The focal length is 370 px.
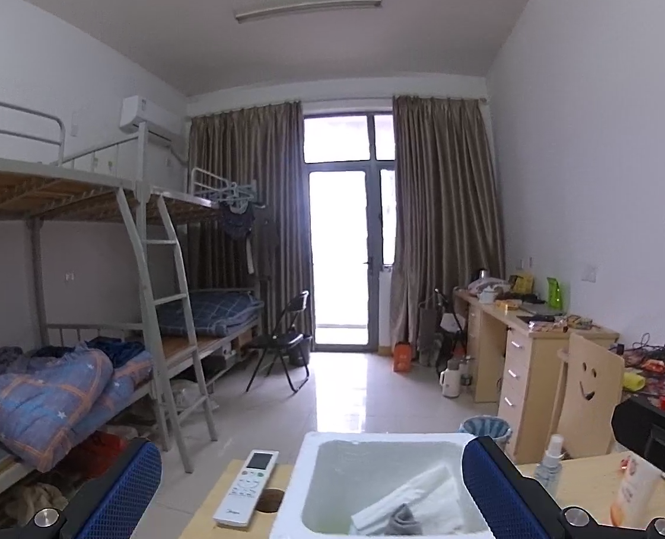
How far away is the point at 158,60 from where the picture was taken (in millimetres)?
2921

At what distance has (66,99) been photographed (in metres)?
2.027

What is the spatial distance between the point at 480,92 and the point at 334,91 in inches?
62.34

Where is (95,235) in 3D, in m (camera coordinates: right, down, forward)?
(-1.886, -0.353, 2.497)

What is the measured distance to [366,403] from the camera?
2.475 meters

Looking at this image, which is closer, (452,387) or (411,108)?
(452,387)

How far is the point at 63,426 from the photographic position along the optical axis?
34.69 inches

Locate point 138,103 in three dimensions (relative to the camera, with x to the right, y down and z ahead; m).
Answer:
(-1.648, -1.545, 2.670)

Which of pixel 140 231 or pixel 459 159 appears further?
pixel 459 159

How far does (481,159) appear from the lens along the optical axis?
3.443 m

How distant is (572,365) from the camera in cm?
103.6

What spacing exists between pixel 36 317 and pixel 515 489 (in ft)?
8.674

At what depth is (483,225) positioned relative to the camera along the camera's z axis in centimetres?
346.2

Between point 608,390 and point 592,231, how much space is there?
1.350m

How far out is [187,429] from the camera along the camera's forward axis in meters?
2.019

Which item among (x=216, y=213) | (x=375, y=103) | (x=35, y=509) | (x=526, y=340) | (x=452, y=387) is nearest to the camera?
(x=35, y=509)

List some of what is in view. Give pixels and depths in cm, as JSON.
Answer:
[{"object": "remote control", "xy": [247, 487], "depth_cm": 43.6}]

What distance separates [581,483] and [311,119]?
4030mm
